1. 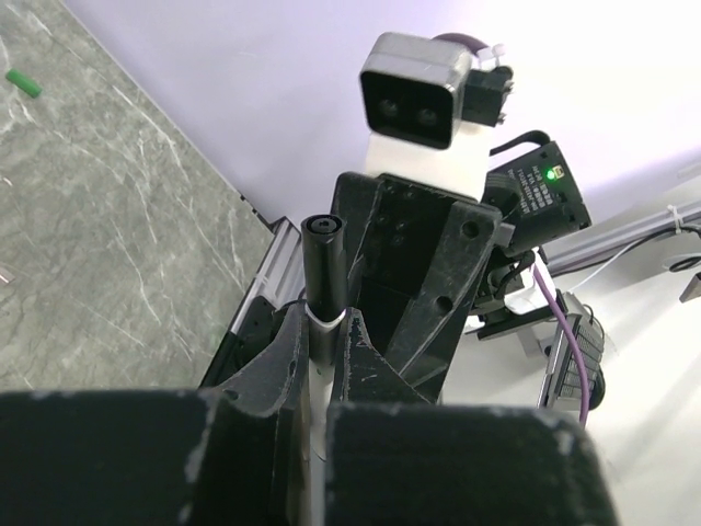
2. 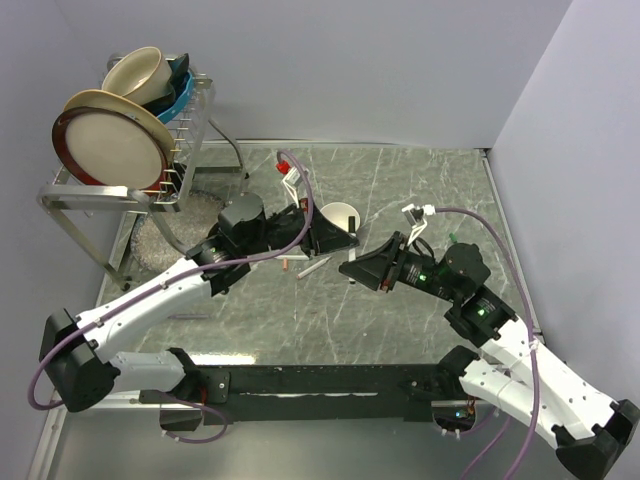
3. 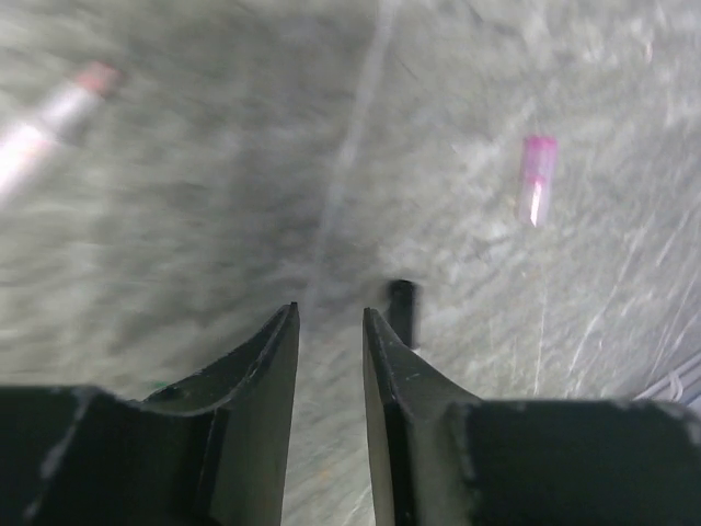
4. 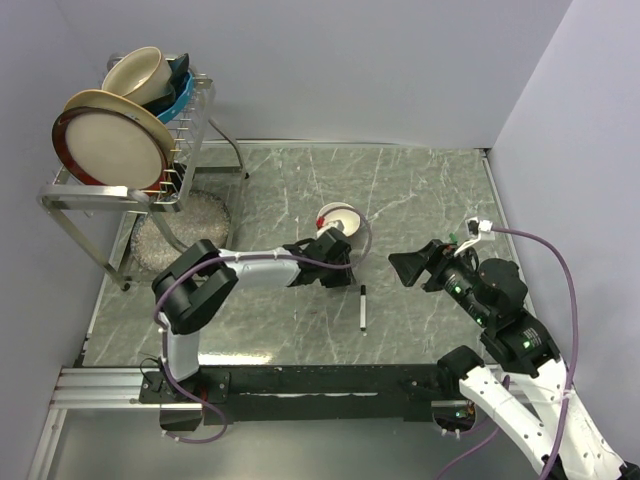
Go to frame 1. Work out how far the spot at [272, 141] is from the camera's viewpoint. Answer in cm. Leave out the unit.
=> 68.2
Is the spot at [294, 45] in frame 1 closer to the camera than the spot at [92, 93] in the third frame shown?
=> nope
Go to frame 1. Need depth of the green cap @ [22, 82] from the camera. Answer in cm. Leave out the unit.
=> 45.8
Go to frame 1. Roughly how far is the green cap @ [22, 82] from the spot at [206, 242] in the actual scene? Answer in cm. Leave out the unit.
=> 26.4
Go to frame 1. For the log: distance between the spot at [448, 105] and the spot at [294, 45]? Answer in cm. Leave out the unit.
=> 49.3
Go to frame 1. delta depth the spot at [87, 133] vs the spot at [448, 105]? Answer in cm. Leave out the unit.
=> 33.1
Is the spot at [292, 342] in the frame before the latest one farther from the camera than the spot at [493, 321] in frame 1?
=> nope
